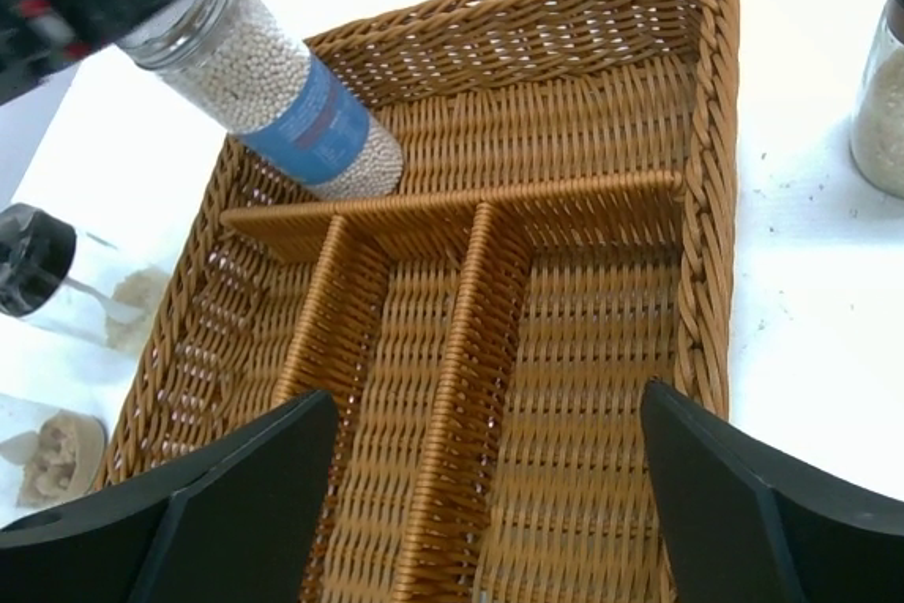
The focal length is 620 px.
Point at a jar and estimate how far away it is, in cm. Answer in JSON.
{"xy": [218, 46], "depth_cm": 26.3}
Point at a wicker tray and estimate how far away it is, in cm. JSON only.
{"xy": [485, 314], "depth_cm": 26.8}
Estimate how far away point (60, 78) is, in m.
0.699
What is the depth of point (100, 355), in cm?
44.8
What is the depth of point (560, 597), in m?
0.249
